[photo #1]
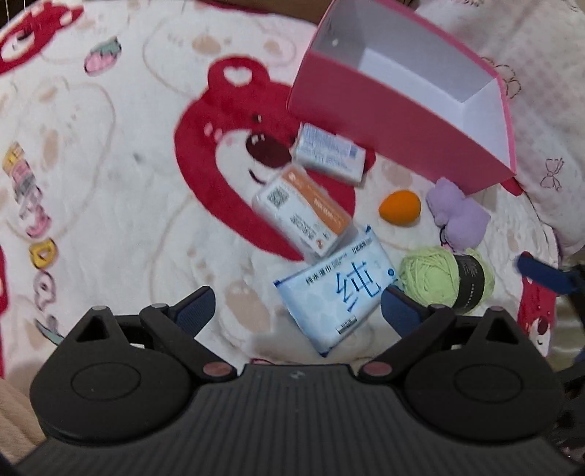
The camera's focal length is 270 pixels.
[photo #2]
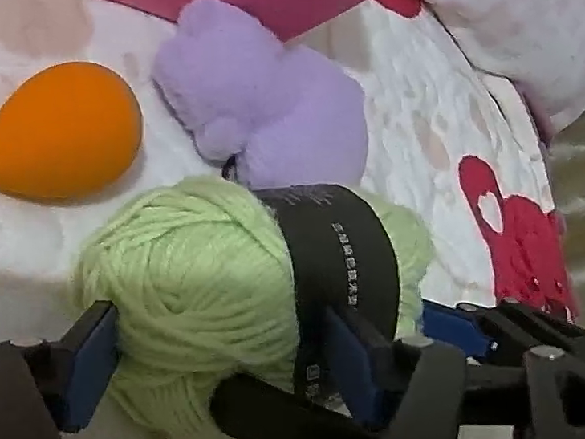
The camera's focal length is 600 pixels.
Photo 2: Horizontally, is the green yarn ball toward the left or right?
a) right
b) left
b)
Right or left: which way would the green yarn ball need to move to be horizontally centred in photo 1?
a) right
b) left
b)
